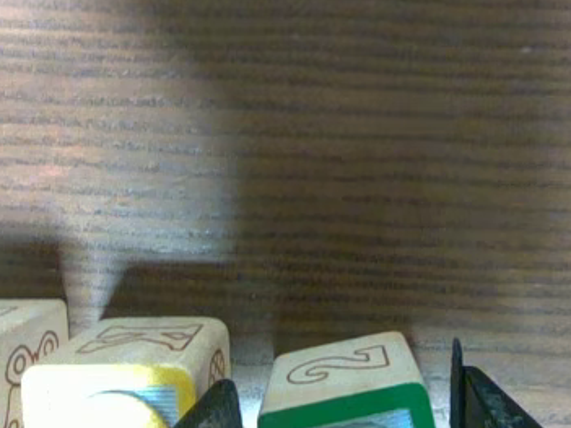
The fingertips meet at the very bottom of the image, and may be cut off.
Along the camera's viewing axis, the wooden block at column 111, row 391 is 0.090m out.
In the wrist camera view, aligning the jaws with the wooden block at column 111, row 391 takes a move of 0.039m to the left and 0.009m up.
